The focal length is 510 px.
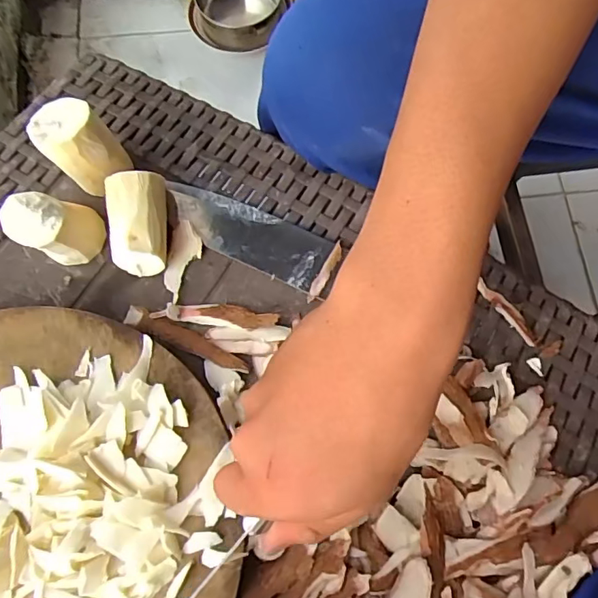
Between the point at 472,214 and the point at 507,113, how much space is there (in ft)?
0.124

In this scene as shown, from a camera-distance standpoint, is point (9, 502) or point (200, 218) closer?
point (9, 502)

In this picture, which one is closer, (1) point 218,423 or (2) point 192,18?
(1) point 218,423

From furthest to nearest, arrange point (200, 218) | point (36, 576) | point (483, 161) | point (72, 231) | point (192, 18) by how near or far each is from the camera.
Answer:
point (192, 18), point (200, 218), point (72, 231), point (36, 576), point (483, 161)

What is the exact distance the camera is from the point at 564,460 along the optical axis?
0.284 metres

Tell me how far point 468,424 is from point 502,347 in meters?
0.055

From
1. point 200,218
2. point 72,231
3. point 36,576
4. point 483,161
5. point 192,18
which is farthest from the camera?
point 192,18

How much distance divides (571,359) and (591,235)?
24.45 inches

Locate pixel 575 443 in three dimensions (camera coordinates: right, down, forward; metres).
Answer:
(0.157, 0.082, 0.287)

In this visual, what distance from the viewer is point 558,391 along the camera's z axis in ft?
0.968

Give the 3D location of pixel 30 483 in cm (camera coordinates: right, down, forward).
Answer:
(-13.3, 9.2, 25.2)

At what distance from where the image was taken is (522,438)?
0.280m

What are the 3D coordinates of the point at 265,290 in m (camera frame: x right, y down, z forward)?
(-0.020, -0.005, 0.314)

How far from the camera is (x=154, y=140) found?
1.130ft

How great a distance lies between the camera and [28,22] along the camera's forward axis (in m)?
0.876

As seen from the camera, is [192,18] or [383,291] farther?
[192,18]

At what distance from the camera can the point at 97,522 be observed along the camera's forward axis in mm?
246

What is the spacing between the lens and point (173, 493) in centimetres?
25.9

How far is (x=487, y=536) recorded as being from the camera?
26.0 cm

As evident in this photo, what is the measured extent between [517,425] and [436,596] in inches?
3.91

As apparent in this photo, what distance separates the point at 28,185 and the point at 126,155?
6.8cm

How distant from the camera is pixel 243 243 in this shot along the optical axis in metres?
0.322

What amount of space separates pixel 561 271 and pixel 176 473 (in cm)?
58.1
